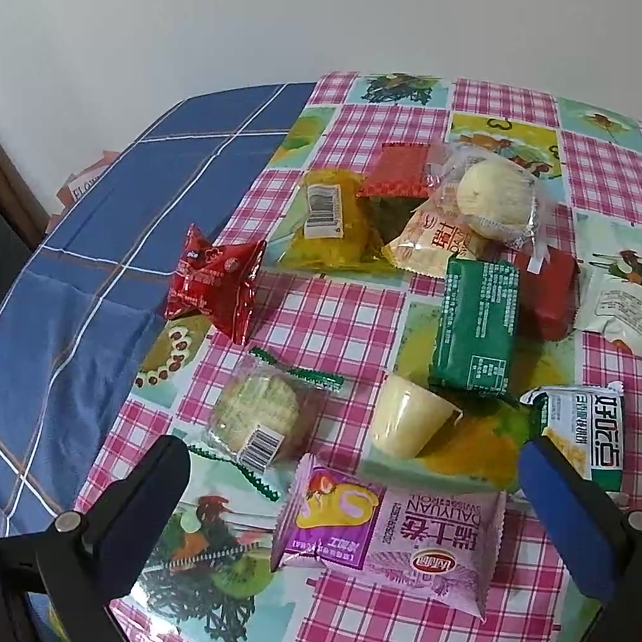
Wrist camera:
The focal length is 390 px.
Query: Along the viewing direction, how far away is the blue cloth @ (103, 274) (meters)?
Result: 0.313 meters
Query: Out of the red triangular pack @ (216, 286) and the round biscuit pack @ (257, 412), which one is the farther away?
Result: the red triangular pack
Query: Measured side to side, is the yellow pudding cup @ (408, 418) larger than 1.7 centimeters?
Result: yes
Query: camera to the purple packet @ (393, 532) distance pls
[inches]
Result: 5.7 inches
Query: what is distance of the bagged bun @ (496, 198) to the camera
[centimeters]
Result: 21.4 centimeters
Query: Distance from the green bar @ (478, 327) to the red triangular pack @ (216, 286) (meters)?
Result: 0.158 meters
